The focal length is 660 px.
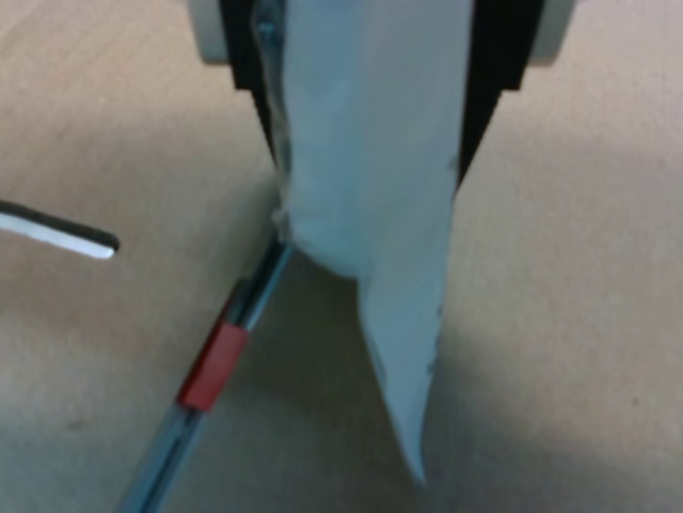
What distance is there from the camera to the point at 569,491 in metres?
0.09

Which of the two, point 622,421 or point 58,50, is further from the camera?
point 58,50

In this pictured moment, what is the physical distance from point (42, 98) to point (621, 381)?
121 mm

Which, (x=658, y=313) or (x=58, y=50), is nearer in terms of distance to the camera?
(x=658, y=313)

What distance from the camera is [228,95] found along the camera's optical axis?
140mm

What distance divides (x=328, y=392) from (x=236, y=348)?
0.63 inches

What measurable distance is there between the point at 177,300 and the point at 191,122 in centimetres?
4.4

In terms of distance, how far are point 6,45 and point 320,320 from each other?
0.317ft

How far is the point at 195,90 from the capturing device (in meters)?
0.14

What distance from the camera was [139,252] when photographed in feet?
0.37

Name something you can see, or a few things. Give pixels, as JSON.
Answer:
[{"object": "cotton packet", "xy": [374, 213]}]

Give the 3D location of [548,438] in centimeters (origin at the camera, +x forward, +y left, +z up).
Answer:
(9.9, -3.0, -2.7)

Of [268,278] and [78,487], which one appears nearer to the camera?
[78,487]

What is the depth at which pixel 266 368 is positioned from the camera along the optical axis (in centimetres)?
10.2

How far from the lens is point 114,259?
0.11m

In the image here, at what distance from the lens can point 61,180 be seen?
0.12 metres

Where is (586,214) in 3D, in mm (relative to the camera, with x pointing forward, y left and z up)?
(128, -47, 8)

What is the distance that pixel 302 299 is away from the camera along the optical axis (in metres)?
0.11
